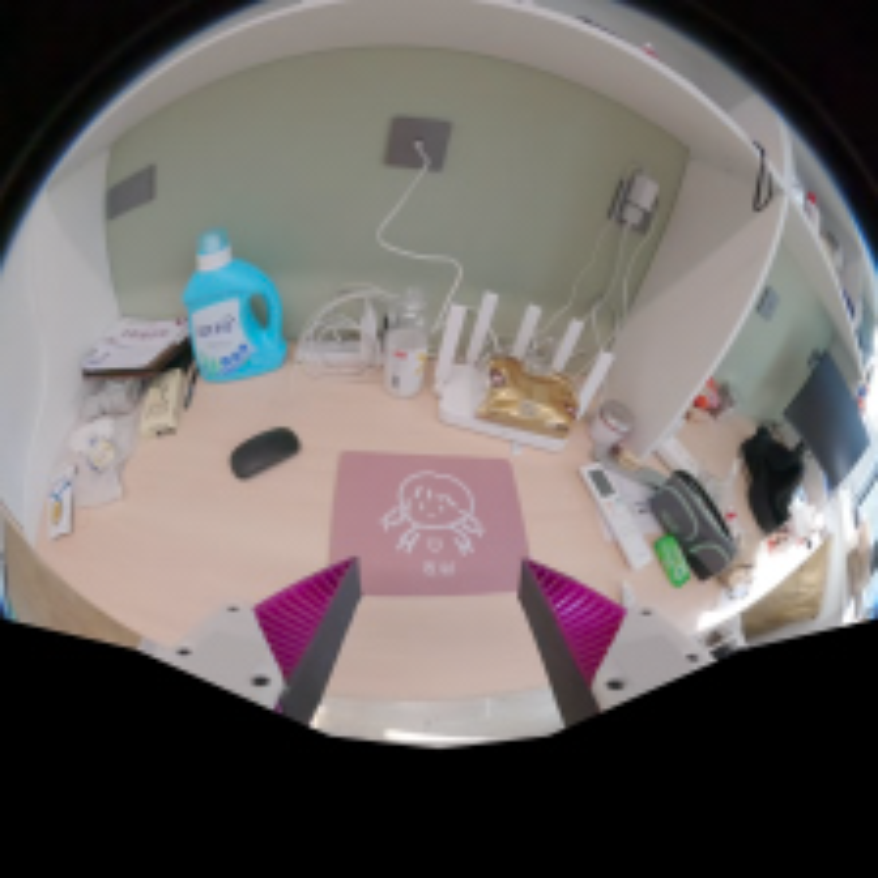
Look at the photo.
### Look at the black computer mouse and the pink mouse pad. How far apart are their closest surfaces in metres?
0.062 m

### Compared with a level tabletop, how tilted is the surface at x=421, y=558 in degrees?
0 deg

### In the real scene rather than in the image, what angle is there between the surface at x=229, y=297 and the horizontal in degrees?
89 deg

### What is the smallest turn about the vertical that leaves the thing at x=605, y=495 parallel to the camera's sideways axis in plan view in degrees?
72 deg

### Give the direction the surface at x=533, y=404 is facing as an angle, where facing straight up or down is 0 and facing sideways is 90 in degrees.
50 deg

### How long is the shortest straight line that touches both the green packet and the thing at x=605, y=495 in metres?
0.028 m

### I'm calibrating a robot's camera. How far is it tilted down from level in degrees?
49 deg

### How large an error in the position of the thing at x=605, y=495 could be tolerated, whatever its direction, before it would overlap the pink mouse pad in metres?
0.116 m

